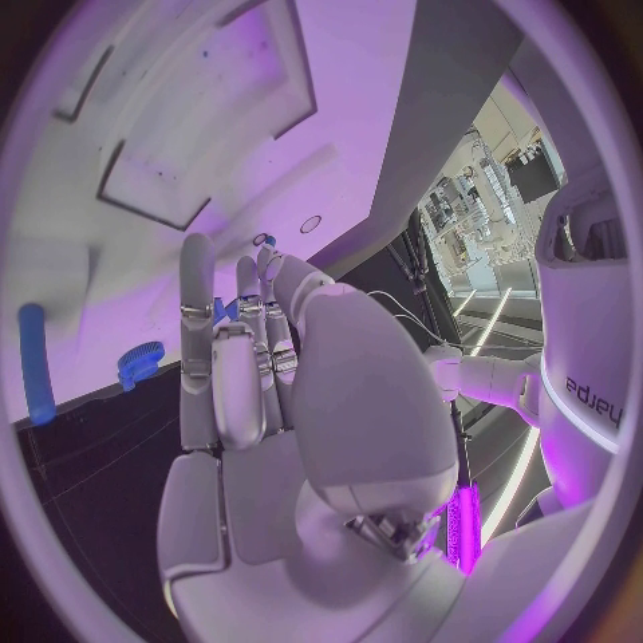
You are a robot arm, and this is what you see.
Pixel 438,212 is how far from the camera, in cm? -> 266.8 centimeters
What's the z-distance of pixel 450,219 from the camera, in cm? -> 257.8 centimeters
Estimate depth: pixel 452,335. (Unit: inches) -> 50.6 inches
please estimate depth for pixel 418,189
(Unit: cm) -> 24.4 centimeters
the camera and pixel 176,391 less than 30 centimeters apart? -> No
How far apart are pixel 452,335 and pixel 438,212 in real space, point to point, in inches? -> 97.3 inches
